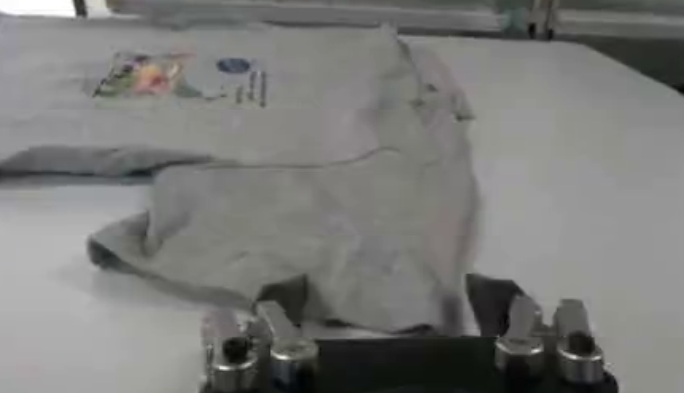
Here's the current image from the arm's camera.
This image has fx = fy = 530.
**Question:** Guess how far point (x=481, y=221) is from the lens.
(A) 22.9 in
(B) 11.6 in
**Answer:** B

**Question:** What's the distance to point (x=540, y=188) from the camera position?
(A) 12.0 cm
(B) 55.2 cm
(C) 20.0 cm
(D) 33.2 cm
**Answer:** D

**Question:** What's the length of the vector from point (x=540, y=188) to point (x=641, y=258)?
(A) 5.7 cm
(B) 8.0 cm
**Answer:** B

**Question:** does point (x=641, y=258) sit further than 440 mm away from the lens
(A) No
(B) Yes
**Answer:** A

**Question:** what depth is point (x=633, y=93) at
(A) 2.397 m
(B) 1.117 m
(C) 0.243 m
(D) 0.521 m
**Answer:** D

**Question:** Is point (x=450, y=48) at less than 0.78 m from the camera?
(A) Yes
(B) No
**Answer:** A

